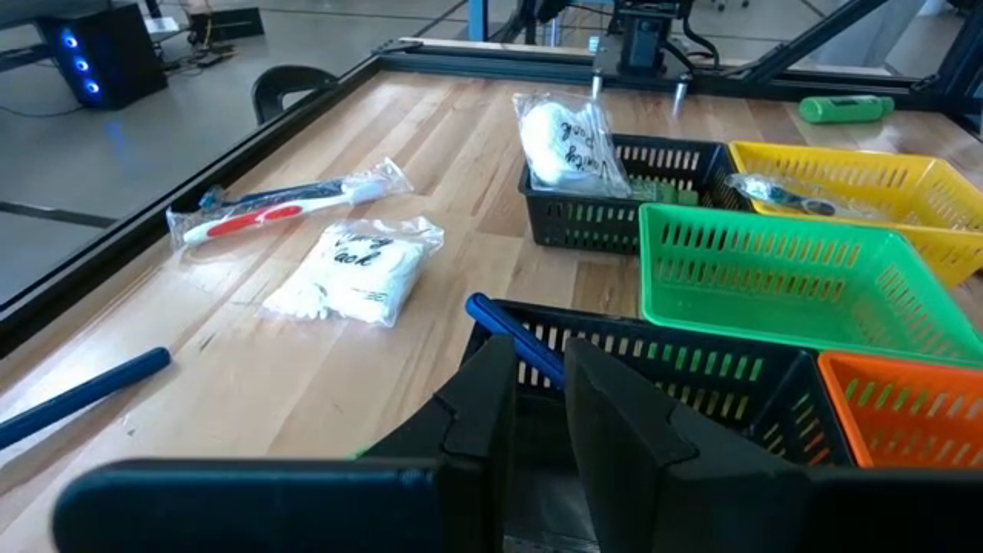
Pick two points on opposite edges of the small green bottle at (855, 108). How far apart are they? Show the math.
Real span ≈ 10.3 cm
Opposite edges: (799, 111), (893, 107)
Span in the image = √((893 − 799)² + (111 − 107)²) = 94 px
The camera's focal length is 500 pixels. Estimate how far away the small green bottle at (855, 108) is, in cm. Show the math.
Distance from the camera = focal length × real span ÷ span in the image = 500 × 10.3 ÷ 94 = 54.8 cm
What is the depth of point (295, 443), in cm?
24.8
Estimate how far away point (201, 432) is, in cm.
25.1
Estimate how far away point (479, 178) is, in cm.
46.0
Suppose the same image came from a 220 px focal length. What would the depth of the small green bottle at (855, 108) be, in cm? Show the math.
Distance from the camera = focal length × real span ÷ span in the image = 220 × 10.3 ÷ 94 = 24.1 cm
